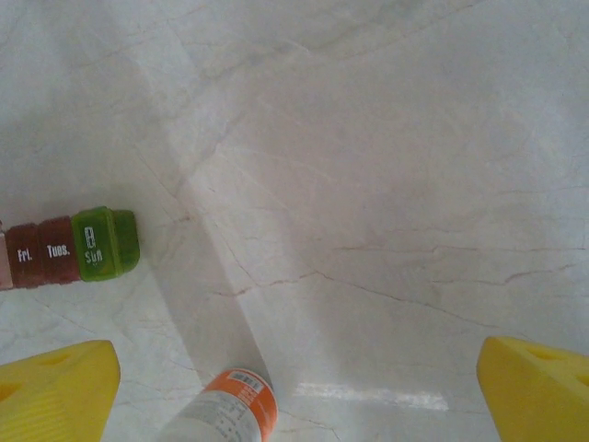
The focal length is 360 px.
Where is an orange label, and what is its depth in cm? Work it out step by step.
Pixel: (244, 384)
Edges: (219, 373), (275, 420)
Apparent size = sqrt((275 - 219)^2 + (420 - 373)^2) = 73 px
Actual size ≈ 3.9 cm
Distance = focal length * actual size / apparent size = 360 * 3.9 / 73 = 19.2 cm
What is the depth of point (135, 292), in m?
0.23
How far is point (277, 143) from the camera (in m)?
0.20
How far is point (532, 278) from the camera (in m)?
0.16
